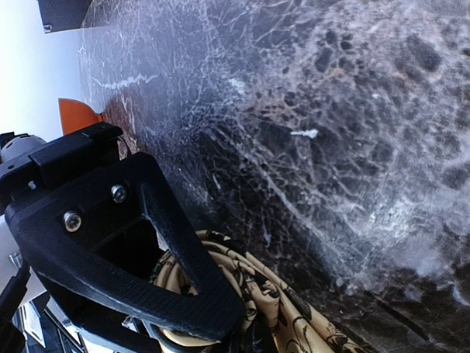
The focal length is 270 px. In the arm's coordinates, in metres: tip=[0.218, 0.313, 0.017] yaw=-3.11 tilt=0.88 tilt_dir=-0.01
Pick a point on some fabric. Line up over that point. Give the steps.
Fabric: pixel (311, 344)
Spot straight below the gripper: (265, 305)
Error right in the picture ~ 0.029 m
Error up in the picture ~ 0.014 m, after correcting for the viewing angle (in raw pixels, the point is below the landing spot)
Picture right, in the arm's axes = (cos(yaw), sin(yaw)) = (cos(-3.11), sin(-3.11)) = (-1.000, -0.032)
Picture up, in the arm's axes = (-sin(yaw), cos(yaw)) = (0.032, -1.000)
Move = error right * picture right + error up * picture up = 0.029 * (-1.000, -0.032) + 0.014 * (0.032, -1.000) = (-0.029, -0.015) m
Target = tip + move = (0.218, 0.313) + (-0.029, -0.015) = (0.189, 0.298) m
Distance to move = sqrt((-0.029)**2 + (-0.015)**2) = 0.033 m
Lined up before the move (within 0.02 m)? 0.033 >= 0.02, so no
